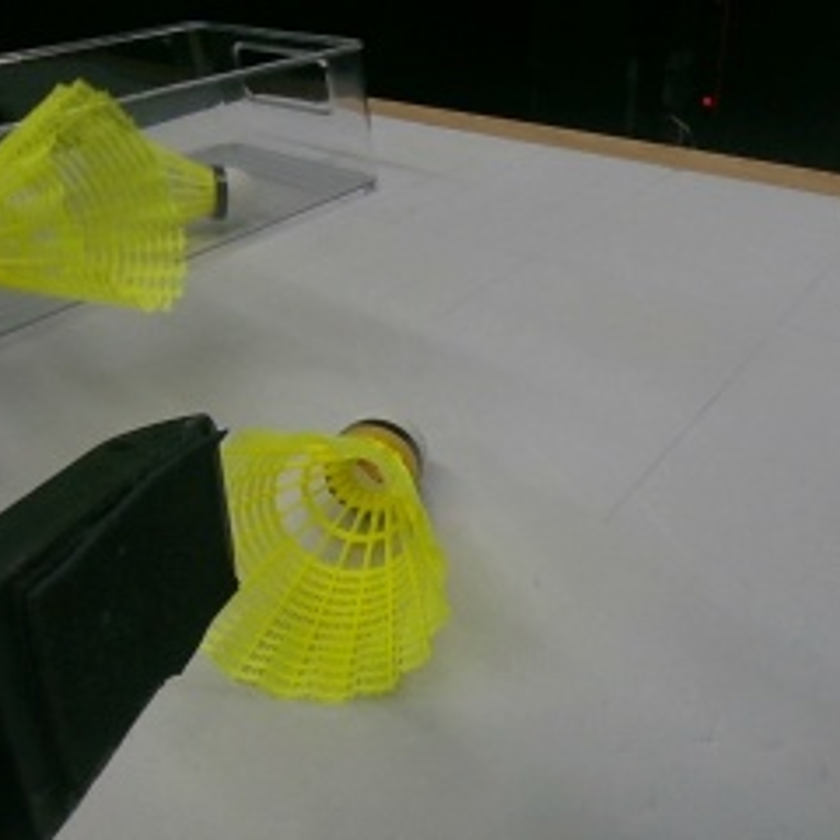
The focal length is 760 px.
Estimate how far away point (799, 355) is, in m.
0.28
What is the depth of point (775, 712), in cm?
16.5
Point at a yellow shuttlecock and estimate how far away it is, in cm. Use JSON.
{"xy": [330, 621], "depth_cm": 18.3}
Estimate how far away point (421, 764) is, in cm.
15.7
